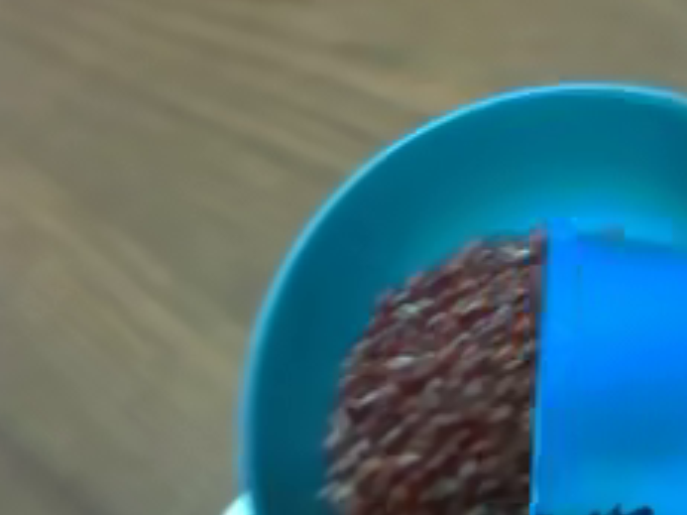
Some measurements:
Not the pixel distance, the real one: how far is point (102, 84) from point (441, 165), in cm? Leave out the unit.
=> 18.6
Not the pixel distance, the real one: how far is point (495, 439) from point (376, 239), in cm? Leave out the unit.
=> 6.6
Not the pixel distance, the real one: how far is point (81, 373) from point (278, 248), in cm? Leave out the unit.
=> 8.0
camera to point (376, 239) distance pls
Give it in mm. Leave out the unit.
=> 274
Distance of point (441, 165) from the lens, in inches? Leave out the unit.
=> 10.4
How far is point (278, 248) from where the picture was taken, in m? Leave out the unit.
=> 0.366
